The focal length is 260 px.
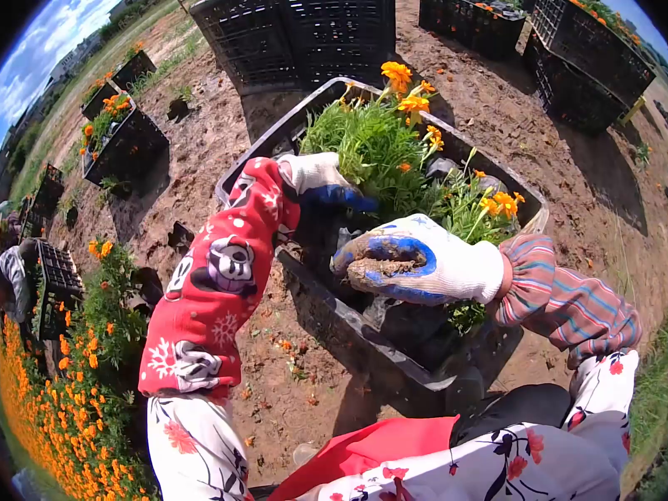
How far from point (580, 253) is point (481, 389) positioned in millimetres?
509

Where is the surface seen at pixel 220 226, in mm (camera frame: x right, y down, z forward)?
(-106, -23, 223)

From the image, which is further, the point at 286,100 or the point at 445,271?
the point at 286,100

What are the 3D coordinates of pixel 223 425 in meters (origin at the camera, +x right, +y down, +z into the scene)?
(-0.091, 0.139, 0.156)

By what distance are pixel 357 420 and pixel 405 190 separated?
509 millimetres

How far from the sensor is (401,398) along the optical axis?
0.500 metres

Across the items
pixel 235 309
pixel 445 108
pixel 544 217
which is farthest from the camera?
pixel 445 108

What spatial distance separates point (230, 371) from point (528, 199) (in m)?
0.483

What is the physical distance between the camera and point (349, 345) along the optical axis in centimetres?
54.9

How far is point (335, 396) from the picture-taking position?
1.734ft

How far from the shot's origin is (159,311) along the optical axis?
0.179m

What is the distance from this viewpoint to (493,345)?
48.8cm

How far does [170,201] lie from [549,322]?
101.0 centimetres

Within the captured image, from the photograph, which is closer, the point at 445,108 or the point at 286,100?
the point at 445,108

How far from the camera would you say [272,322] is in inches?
23.47

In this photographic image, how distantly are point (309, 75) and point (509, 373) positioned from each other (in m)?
1.062

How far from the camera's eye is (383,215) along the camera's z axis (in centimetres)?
35.4

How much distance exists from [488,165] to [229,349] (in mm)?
450

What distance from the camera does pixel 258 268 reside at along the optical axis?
24.8 centimetres

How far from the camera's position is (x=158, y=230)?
738 millimetres

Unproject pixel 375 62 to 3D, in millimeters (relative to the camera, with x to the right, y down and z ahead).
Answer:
(138, -654, 702)

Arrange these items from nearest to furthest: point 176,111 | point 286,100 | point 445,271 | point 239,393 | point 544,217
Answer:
point 445,271, point 544,217, point 239,393, point 286,100, point 176,111
